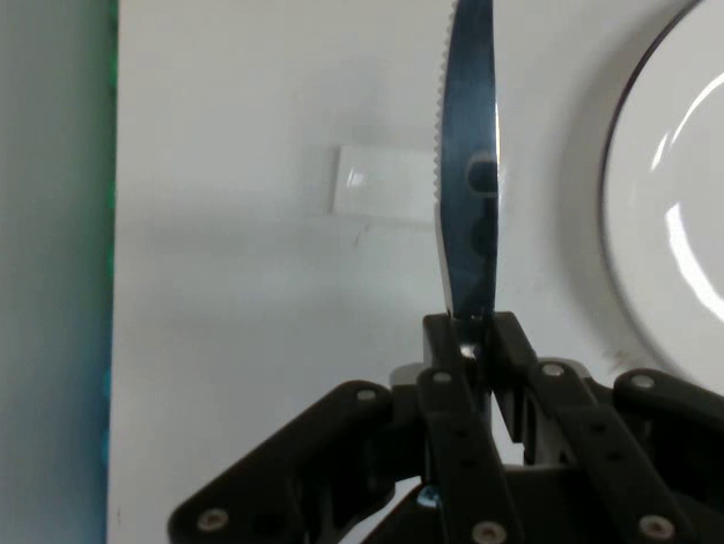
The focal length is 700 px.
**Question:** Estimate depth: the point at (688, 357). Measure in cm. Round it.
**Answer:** Looks like 28 centimetres.

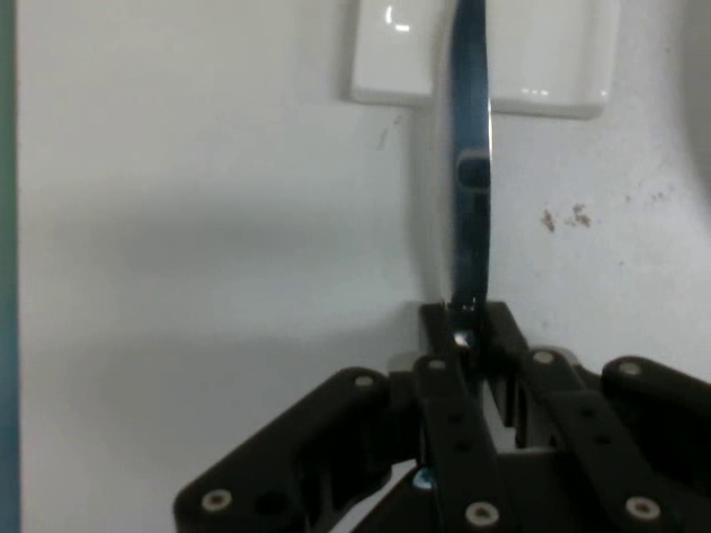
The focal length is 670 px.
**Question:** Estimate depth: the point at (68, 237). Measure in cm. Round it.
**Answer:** Looks like 22 centimetres.

